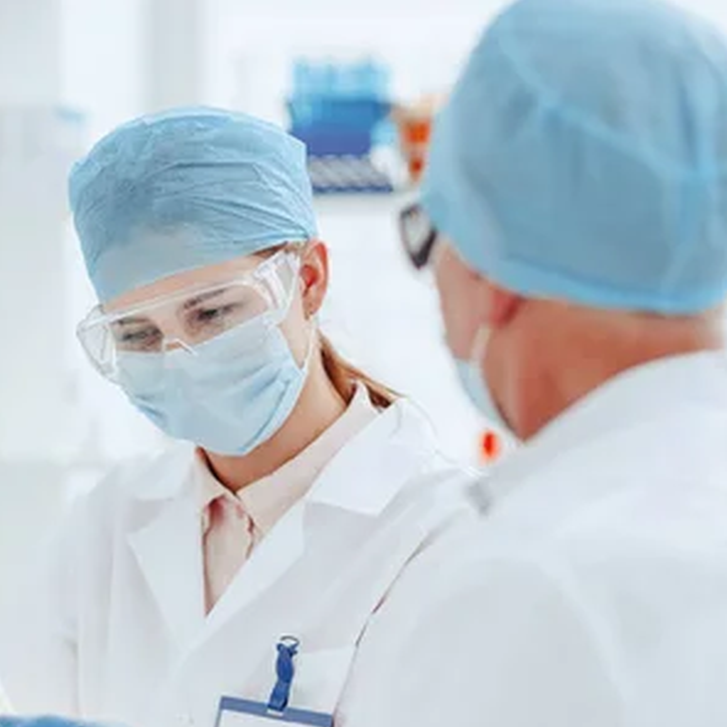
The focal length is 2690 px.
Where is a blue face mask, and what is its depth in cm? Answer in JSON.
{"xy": [219, 389], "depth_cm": 220.5}
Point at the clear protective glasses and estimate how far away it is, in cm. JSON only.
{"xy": [190, 315], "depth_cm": 220.3}
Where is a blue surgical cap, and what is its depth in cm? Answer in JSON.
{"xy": [187, 195], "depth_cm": 218.9}
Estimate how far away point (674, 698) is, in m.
1.595
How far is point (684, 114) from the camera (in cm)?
167.1
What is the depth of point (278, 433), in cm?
227.7
